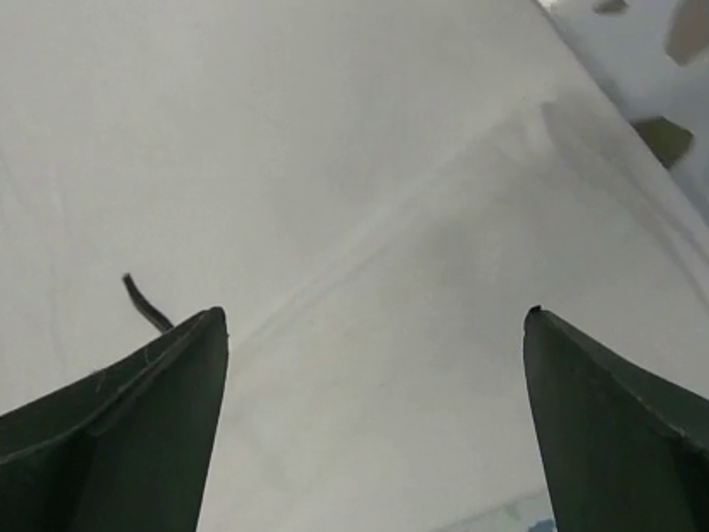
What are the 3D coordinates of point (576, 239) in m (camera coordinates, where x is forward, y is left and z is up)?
(0.209, -0.070, 0.008)

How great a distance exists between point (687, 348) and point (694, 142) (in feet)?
0.212

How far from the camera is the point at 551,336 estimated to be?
125 mm

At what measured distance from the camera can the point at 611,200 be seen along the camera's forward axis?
20.0 cm

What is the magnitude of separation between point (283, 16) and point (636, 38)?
0.115 meters

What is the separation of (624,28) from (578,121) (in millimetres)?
29

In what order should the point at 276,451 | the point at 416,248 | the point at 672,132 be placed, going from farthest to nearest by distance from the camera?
the point at 276,451 > the point at 416,248 > the point at 672,132

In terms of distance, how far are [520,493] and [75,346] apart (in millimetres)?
224

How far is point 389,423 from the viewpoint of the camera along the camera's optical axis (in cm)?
26.7

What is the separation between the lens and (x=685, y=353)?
0.675 ft

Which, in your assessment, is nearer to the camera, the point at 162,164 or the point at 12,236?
the point at 162,164

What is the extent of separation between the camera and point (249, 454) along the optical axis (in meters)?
0.310

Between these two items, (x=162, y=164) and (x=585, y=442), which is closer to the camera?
(x=585, y=442)

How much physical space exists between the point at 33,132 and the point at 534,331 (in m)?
0.254

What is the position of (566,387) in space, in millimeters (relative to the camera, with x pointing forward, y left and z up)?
(114, -36, -21)

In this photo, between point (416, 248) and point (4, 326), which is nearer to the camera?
point (416, 248)

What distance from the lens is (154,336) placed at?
0.311 metres

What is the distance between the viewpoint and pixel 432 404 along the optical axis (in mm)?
255

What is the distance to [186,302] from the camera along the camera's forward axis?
0.965 ft

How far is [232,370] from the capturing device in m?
0.296

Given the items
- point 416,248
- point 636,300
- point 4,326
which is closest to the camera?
point 636,300

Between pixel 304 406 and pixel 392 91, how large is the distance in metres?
0.138

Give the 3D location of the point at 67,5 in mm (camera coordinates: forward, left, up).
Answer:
(269, 115, 105)
